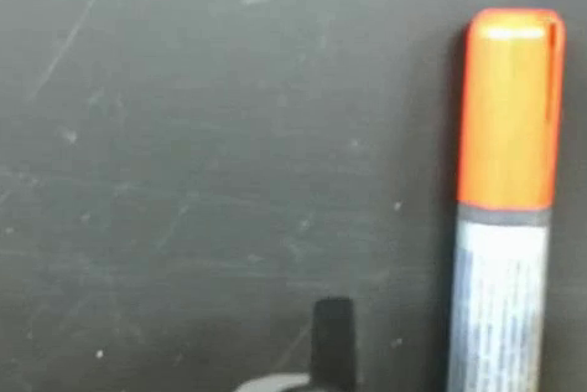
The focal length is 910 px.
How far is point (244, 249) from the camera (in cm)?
18.2
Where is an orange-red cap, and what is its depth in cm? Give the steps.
Position in the image: (513, 36)
Edges: (504, 208), (517, 9)
Size in pixels = √((517 - 504)² + (208 - 9)²) = 199 px
Physical size ≈ 3.7 cm
Depth = focal length × physical size / size in pixels = 910 × 3.7 / 199 = 16.9 cm
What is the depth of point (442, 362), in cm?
19.6
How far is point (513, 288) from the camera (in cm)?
18.1
